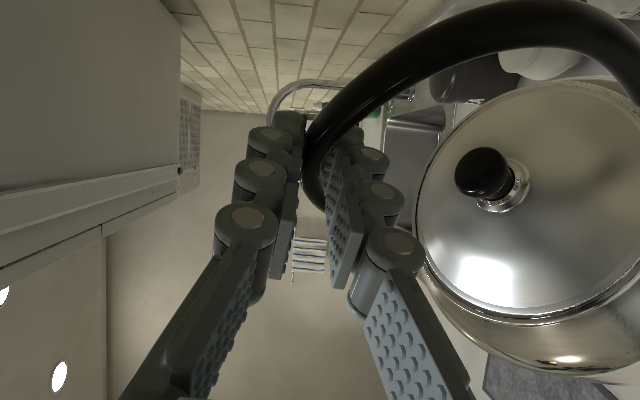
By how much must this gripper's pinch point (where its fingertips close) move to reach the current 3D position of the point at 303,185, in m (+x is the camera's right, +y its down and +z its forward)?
(-0.005, 0.008, 0.012)

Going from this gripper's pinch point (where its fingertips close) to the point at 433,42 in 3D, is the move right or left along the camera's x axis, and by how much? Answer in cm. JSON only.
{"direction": "right", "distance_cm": 3.3}

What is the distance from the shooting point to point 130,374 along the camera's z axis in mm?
3188

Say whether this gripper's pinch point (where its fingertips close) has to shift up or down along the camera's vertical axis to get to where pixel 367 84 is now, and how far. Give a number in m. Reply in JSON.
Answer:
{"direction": "up", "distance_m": 0.021}

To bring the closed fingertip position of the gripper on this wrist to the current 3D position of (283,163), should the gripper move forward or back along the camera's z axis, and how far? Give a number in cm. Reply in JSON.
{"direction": "back", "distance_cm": 3.0}

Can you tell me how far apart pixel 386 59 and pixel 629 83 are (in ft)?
0.226

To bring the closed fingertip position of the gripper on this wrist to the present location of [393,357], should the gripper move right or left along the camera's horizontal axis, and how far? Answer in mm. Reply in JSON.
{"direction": "right", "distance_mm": 18}

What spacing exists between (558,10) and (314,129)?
0.253 ft

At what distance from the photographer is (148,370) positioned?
64 mm

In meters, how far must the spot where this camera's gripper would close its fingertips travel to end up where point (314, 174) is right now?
0.006

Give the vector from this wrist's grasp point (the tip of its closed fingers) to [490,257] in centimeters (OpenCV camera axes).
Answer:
(7.4, 3.9, 1.7)

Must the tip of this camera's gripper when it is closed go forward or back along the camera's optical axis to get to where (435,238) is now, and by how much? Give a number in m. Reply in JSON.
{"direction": "forward", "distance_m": 0.046}

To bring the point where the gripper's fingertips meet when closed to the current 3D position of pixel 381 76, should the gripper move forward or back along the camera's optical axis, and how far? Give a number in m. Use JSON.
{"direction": "back", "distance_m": 0.034}

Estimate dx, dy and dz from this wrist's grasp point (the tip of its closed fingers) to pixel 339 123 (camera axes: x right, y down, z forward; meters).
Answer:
(0.009, -0.011, -0.021)

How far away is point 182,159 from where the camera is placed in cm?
171.9

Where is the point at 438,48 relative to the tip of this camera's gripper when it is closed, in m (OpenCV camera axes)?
(0.034, -0.026, -0.044)

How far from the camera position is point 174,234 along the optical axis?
3067 mm

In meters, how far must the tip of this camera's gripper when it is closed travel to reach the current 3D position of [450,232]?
0.079

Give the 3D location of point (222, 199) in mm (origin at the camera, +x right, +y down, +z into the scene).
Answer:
(-762, -4, 3065)
